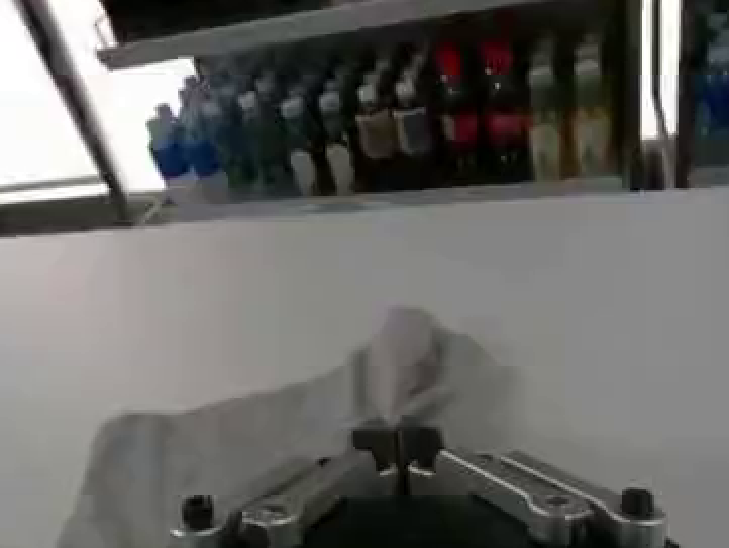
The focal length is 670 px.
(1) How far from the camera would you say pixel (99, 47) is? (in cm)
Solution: Approximately 123.7 cm
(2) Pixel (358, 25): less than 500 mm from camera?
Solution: No
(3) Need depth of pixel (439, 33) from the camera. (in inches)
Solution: Approximately 46.4 in
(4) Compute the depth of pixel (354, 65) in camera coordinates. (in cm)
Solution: Approximately 125.8 cm
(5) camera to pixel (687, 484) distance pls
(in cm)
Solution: Approximately 19.2 cm
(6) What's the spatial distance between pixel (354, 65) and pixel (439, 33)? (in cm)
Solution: Approximately 17.2 cm
